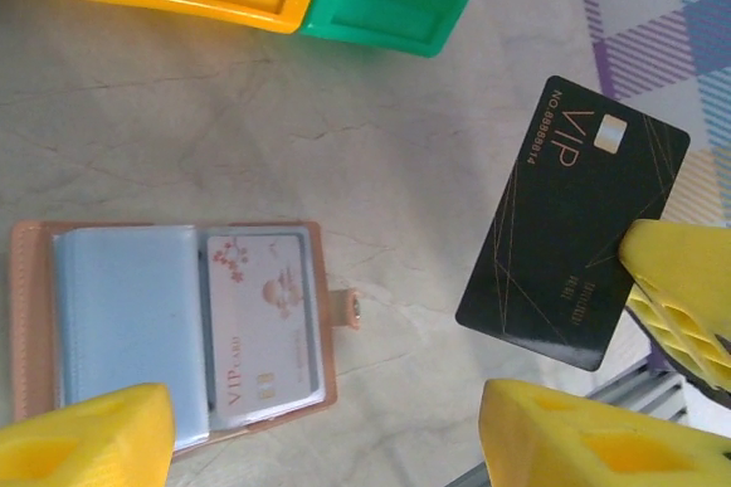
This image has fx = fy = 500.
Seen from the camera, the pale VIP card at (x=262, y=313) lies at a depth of 24.9 cm.
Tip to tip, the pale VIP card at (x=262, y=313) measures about 9.0 cm.
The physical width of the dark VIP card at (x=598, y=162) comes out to 4.2 cm.
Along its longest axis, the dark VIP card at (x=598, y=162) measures 8.4 cm.
